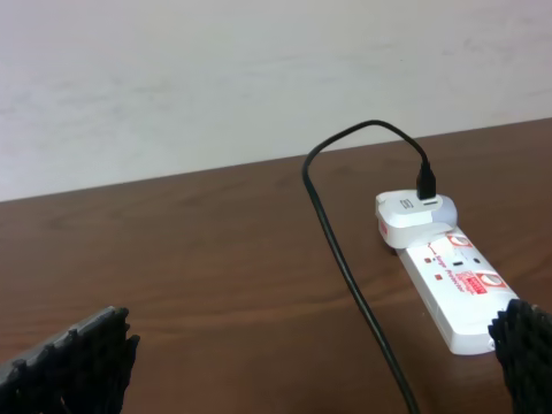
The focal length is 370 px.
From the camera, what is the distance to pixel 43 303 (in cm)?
40.5

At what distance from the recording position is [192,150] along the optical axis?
61.6 cm

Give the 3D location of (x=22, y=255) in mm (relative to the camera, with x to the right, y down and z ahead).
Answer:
(-323, 62, 499)

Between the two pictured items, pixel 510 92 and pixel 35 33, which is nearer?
pixel 35 33

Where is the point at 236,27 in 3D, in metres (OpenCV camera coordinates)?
(-0.055, -0.254, 0.528)

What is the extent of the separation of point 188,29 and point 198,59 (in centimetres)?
4.1

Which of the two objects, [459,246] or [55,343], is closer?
[55,343]

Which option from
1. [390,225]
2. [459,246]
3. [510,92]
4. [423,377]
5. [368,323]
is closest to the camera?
[423,377]

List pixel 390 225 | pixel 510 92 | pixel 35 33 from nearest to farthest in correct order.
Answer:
pixel 390 225
pixel 35 33
pixel 510 92

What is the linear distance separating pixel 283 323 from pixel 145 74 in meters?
0.424

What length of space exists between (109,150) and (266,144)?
24.8 cm

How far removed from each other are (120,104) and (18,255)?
24.9 cm

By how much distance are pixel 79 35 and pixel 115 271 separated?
0.335 metres

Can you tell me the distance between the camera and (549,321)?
7.5 cm

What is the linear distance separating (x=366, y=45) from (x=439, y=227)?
1.080 ft

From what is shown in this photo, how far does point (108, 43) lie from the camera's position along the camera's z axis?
1.746 ft

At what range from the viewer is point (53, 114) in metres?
0.578

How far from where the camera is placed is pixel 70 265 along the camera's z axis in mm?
459

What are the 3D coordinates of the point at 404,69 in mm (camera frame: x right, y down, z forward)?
(199, -214, 563)

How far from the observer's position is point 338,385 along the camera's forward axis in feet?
0.850

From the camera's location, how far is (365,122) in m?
0.595

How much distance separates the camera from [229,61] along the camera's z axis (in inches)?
21.70
